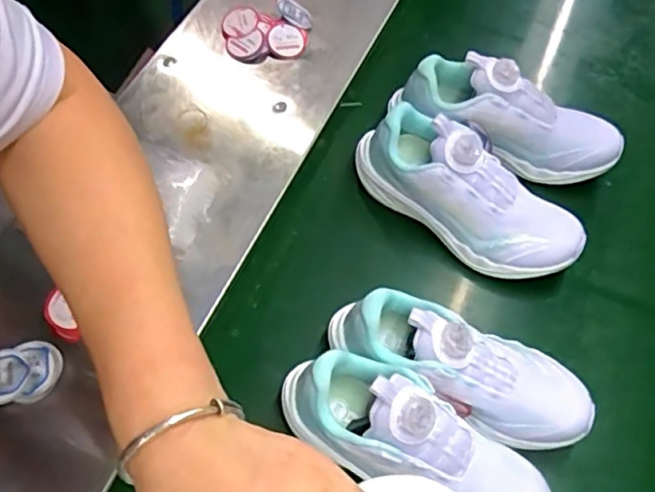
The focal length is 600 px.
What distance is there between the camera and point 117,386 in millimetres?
281

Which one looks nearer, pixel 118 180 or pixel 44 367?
pixel 118 180

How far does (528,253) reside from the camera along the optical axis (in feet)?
2.02

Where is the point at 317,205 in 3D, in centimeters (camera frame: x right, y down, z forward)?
(-1.2, -4.7, 69.7)

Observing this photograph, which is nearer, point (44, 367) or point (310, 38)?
point (44, 367)

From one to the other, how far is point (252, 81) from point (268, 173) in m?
0.14

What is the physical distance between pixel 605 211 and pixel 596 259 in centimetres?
7.1

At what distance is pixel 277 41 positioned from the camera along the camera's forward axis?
76.3cm

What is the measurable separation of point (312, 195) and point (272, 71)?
0.560 ft

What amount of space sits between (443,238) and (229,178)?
246 millimetres

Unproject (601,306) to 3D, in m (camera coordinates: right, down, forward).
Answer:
(0.292, 0.064, 0.642)

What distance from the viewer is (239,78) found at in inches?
29.61

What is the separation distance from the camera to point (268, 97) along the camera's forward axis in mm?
733

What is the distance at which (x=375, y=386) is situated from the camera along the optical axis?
1.523 feet

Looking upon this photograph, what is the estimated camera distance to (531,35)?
86.3 centimetres

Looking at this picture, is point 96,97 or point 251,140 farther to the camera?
point 251,140

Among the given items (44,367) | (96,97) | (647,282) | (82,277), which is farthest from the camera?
(647,282)

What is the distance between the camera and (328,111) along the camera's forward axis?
73.7 cm

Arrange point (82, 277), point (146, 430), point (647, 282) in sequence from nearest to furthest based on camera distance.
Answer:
1. point (146, 430)
2. point (82, 277)
3. point (647, 282)

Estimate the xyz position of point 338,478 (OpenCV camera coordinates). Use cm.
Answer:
(0.5, 10.5, 27.2)

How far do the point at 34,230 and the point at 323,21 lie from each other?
0.58m

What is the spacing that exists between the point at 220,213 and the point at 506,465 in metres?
0.37

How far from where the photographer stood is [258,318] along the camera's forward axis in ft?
2.02
